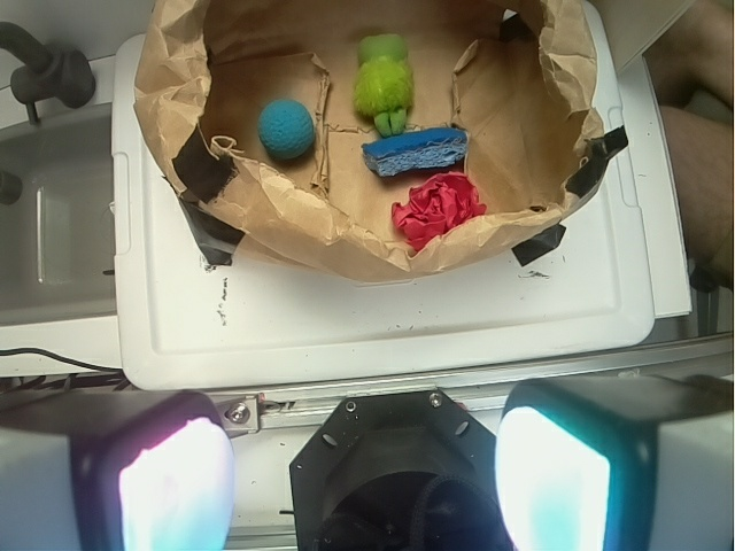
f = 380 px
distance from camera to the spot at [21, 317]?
31.3 centimetres.
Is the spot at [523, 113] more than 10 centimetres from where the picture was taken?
Yes.
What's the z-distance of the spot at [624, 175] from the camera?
28.8 centimetres.
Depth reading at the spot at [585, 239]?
28.5 centimetres.
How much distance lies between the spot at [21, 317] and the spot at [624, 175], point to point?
52.4 centimetres.
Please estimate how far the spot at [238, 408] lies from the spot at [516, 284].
22.7 centimetres.
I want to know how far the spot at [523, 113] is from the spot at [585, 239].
10.9 centimetres.
